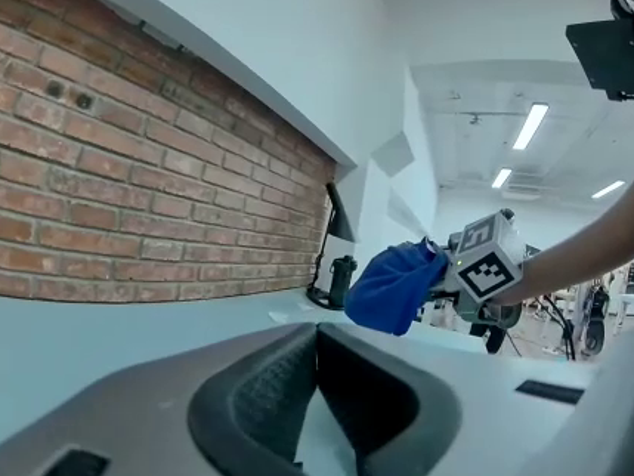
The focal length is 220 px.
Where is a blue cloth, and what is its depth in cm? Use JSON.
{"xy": [384, 300], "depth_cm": 29.3}
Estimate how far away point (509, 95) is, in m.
2.54
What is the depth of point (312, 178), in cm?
104.4
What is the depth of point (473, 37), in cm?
106.9
